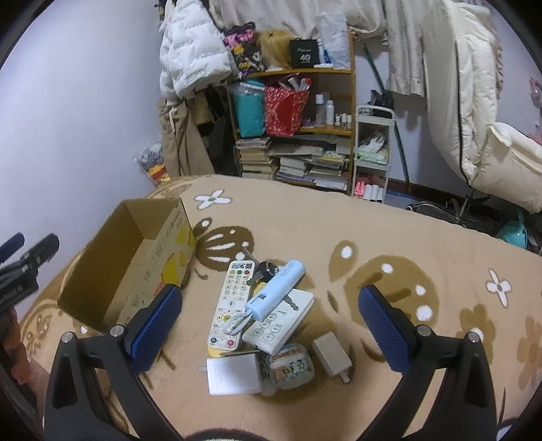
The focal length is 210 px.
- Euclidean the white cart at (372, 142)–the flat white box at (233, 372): 107.3cm
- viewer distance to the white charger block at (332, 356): 18.4cm
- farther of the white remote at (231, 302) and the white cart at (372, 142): the white cart
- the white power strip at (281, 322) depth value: 24.1cm
